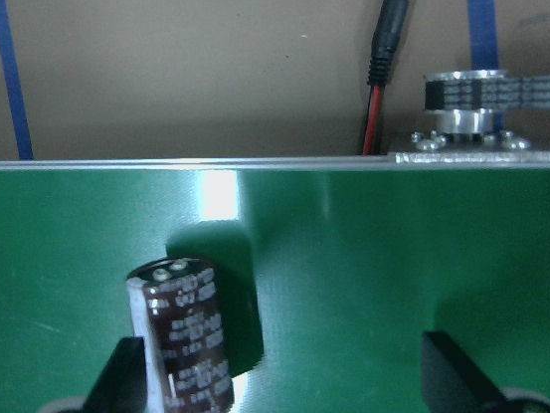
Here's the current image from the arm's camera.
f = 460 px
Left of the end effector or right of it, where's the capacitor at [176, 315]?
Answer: Left
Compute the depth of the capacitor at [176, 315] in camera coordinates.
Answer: 15.5cm
